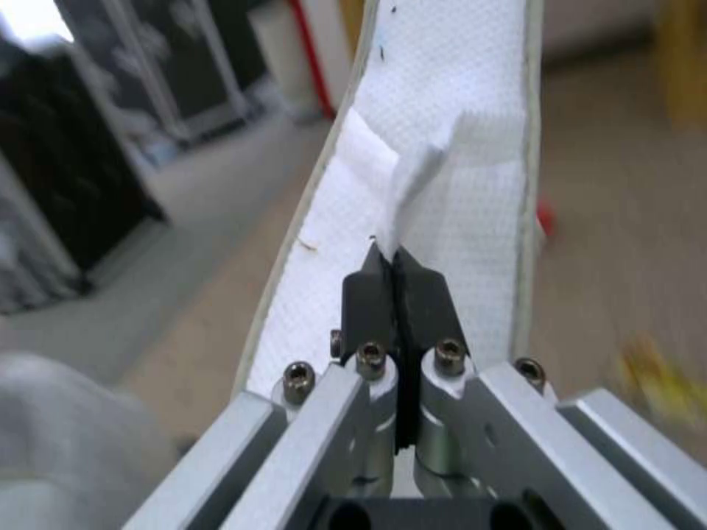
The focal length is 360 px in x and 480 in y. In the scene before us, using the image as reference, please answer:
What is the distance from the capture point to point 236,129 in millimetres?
2667

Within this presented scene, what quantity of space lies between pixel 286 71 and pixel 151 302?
1181 millimetres

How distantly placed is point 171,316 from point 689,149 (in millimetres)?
1323

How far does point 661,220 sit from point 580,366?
0.939ft

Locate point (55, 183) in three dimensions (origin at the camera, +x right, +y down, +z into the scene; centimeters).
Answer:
(-118.8, -24.3, 138.9)

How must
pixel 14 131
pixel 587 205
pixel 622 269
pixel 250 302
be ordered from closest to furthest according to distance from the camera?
1. pixel 622 269
2. pixel 587 205
3. pixel 250 302
4. pixel 14 131

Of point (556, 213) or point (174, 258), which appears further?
point (174, 258)

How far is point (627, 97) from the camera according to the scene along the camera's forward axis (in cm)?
89.0

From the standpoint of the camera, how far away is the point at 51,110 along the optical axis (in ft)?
4.542

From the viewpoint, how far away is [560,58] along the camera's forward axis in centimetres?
120.5

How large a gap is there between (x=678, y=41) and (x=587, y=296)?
0.502 meters

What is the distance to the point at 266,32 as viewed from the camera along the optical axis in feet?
6.034

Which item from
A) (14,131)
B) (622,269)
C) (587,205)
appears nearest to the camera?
(622,269)

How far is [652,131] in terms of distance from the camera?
75.9 centimetres

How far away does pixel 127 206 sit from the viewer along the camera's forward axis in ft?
5.349

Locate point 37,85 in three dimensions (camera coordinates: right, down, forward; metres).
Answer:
(-1.222, -0.522, 1.350)

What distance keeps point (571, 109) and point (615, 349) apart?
0.668 m

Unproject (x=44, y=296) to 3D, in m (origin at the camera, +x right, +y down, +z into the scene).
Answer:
(-1.374, 0.105, 1.548)

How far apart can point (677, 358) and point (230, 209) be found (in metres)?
1.499

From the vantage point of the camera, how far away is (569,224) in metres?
0.678

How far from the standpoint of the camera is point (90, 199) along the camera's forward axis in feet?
4.901

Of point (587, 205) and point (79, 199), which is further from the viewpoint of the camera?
point (79, 199)
